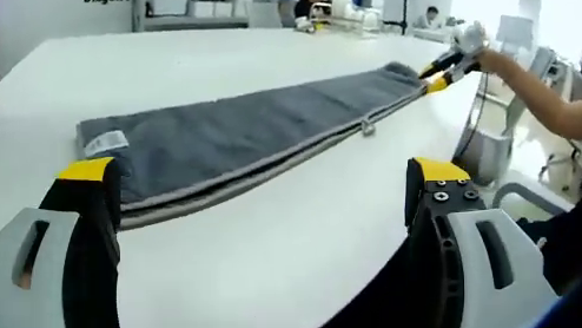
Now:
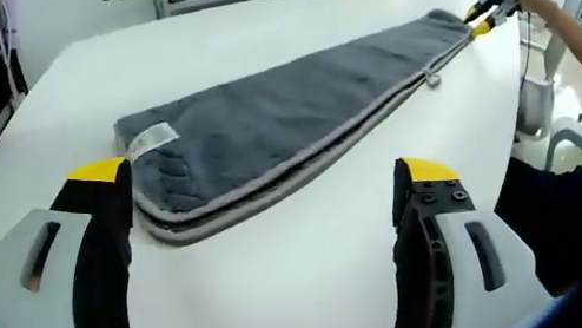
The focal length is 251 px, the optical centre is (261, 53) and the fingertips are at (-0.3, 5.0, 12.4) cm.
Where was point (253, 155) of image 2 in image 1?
[187, 169]
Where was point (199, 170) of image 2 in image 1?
[141, 174]
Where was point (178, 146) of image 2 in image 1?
[127, 152]
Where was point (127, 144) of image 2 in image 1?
[85, 143]
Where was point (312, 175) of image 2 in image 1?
[233, 193]
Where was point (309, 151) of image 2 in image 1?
[233, 174]
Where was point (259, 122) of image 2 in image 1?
[200, 144]
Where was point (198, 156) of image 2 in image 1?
[142, 163]
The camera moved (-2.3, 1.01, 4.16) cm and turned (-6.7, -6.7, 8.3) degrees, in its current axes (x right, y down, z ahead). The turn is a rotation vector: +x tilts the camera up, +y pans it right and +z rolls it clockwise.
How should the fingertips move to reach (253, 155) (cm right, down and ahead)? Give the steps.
Same point in image 1: (187, 169)
Lens distortion: too large to triangulate
Depth by eye ≈ 19.4 cm
Right of the camera ≈ -0.7 cm
Down from the camera ≈ 8.4 cm
Offset = (right, down, depth) - fingertips = (-0.7, 8.4, 19.4) - (-0.3, 5.0, 12.4) = (-0.4, 3.4, 7.0) cm
Would the fingertips close on that exact spot? no
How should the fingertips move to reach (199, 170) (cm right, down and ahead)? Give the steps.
Same point in image 1: (141, 174)
Lens distortion: too large to triangulate
Depth by eye ≈ 17.7 cm
Right of the camera ≈ -4.8 cm
Down from the camera ≈ 9.2 cm
Offset = (right, down, depth) - fingertips = (-4.8, 9.2, 17.7) - (-0.3, 5.0, 12.4) = (-4.5, 4.2, 5.3) cm
Would the fingertips close on that exact spot? no
